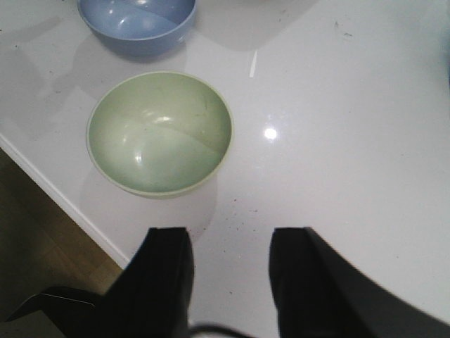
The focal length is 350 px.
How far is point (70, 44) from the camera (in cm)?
44.3
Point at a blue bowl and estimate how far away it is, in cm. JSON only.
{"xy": [137, 21], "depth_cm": 46.7}
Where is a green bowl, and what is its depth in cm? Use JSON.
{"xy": [160, 133], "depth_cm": 37.1}
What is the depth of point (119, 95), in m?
0.339
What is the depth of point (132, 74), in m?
0.426
